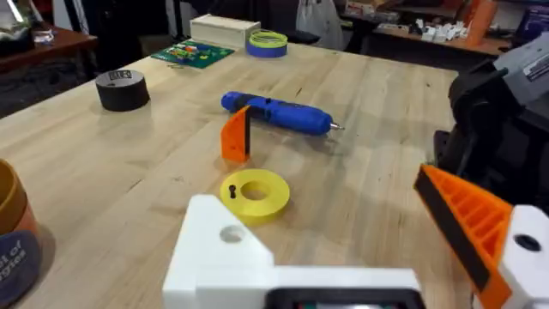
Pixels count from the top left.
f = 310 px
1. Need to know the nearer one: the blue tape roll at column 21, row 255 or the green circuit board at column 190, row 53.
the blue tape roll
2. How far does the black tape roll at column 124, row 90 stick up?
4.7 cm
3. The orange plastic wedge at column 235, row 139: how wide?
4.1 cm
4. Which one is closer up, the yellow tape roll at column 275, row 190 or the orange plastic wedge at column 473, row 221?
the orange plastic wedge
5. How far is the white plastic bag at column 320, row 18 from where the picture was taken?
156.5 cm
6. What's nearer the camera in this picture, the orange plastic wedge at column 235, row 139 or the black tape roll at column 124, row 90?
the orange plastic wedge
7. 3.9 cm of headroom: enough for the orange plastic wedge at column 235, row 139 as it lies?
nope
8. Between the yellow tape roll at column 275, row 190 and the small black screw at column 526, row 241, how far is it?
29.9 cm
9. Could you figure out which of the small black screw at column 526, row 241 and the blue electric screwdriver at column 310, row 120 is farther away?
the blue electric screwdriver
